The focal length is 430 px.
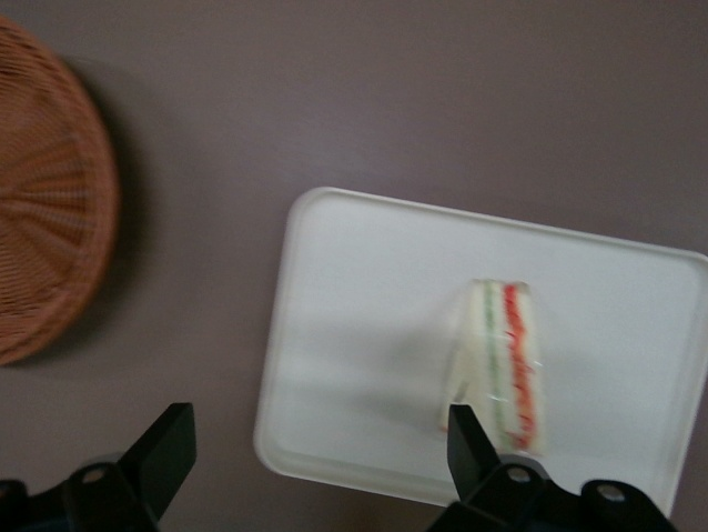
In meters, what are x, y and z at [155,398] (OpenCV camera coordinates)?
(-0.187, 0.125, 0.404)

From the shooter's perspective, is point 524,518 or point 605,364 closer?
point 524,518

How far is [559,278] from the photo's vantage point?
1.229ft

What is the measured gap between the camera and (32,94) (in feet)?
1.240

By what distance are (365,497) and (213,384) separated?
6.96 inches

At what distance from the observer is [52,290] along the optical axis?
38.7 cm

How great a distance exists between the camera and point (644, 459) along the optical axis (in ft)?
1.247

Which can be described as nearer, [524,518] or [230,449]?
[524,518]

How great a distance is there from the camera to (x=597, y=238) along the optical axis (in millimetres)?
369

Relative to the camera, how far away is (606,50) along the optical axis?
360 mm

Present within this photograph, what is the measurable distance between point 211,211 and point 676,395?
0.445 m

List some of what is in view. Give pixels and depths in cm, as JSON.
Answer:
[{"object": "tray", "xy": [377, 289], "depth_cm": 38.4}, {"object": "sandwich", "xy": [503, 360], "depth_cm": 37.6}, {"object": "basket", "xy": [42, 201], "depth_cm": 38.4}]

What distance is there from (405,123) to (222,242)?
0.636 feet

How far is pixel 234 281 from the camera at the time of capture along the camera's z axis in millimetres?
393

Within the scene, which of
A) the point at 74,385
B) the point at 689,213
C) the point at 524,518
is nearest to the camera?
the point at 524,518

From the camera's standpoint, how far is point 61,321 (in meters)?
0.349

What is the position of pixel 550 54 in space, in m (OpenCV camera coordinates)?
(0.167, -0.178, 0.363)

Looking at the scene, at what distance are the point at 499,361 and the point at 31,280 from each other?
0.428 m
